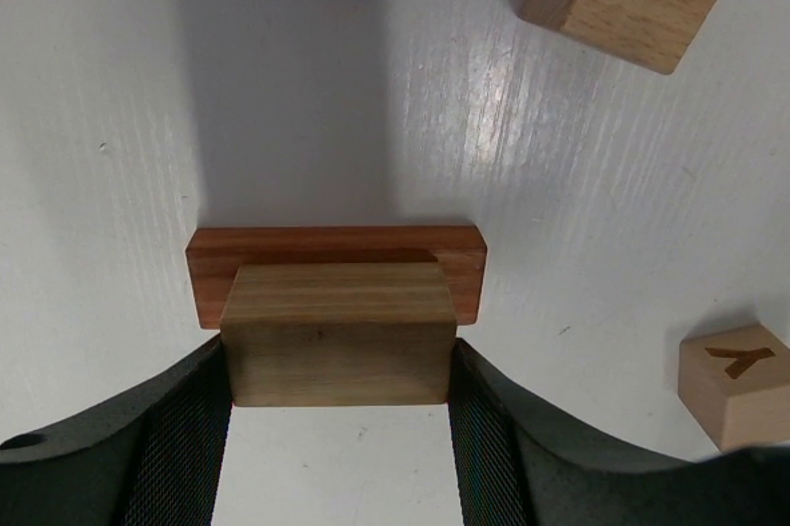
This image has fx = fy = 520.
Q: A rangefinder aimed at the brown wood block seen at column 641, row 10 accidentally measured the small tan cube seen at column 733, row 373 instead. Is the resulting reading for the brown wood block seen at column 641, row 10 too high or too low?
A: too high
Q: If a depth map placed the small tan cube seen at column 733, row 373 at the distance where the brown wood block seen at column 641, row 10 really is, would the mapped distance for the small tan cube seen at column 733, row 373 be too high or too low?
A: too low
